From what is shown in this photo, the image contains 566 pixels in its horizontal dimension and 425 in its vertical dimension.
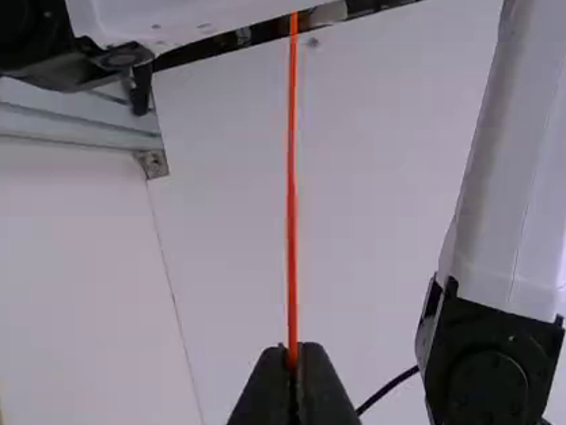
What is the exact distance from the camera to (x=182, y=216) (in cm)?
80.7

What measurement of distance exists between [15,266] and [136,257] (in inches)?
9.44

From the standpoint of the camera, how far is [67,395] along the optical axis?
1.715 ft

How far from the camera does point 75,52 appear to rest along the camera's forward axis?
29.0 cm

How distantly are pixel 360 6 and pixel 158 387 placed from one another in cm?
59.4

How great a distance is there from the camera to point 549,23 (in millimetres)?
246

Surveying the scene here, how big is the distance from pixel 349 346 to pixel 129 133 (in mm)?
430

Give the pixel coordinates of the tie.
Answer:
(292, 189)

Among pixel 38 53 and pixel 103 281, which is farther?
pixel 103 281

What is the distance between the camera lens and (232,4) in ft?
0.917

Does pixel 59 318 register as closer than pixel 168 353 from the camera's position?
Yes

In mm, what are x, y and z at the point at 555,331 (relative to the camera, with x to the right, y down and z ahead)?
(128, 56, 248)

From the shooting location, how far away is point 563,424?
741 mm

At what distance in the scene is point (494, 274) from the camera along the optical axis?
0.833 feet

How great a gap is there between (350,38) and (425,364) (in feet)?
1.918

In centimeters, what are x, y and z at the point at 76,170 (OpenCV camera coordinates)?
(-24.0, -5.0, 62.3)

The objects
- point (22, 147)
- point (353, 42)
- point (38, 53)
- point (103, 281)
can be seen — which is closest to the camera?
point (38, 53)

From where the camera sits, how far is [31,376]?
1.580ft
